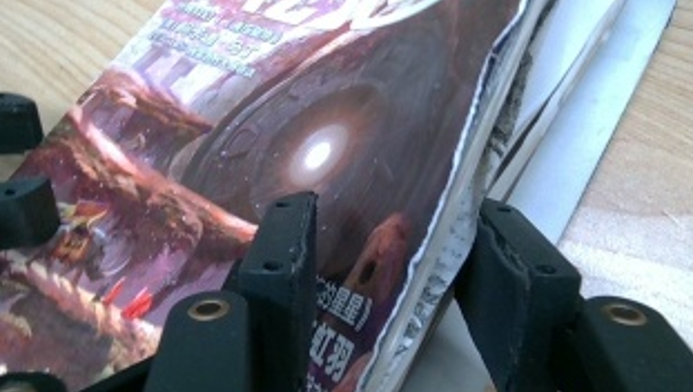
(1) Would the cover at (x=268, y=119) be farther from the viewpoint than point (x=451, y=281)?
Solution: yep
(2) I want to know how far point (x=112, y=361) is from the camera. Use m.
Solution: 0.137
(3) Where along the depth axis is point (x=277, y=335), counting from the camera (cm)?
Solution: 7.2
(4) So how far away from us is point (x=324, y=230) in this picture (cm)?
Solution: 12.4
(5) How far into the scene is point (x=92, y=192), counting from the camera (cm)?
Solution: 17.2
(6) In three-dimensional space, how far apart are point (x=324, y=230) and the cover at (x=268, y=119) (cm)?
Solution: 5.8
